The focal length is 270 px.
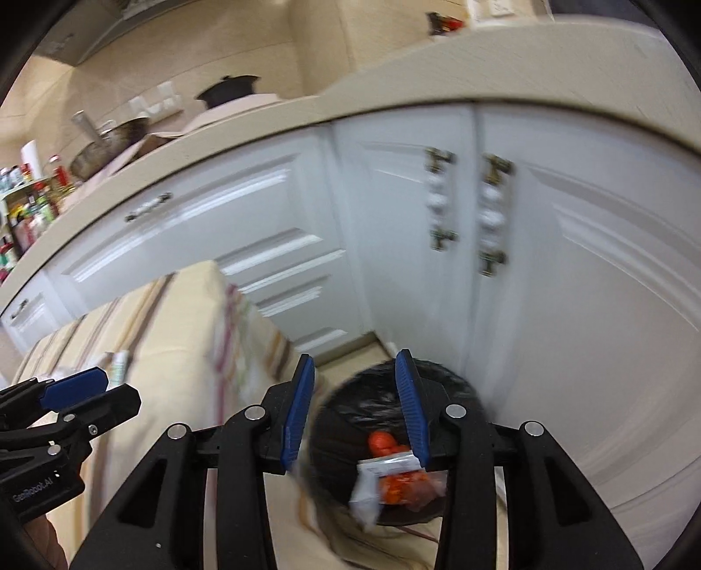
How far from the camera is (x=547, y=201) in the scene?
16.7 centimetres

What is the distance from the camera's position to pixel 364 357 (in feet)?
2.980

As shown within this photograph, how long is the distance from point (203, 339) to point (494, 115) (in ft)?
1.155

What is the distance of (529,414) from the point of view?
268 millimetres

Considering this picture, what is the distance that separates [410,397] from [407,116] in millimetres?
317

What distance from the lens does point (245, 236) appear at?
0.559m

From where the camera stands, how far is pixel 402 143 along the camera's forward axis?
0.314 meters

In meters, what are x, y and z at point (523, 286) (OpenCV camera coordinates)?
(0.168, -0.008, 0.230)

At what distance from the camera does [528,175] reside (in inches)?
6.83

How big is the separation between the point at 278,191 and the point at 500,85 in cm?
49.7

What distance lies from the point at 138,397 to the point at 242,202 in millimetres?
500

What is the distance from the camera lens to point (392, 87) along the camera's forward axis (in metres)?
0.235

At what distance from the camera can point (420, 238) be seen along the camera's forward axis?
0.382m

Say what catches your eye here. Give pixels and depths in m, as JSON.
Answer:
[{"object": "bin", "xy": [386, 394], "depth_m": 0.465}]

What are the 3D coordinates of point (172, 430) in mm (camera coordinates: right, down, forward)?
(-57, 43, 63)

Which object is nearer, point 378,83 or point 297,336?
point 378,83

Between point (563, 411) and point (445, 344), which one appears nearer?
point (563, 411)

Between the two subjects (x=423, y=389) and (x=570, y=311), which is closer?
(x=423, y=389)
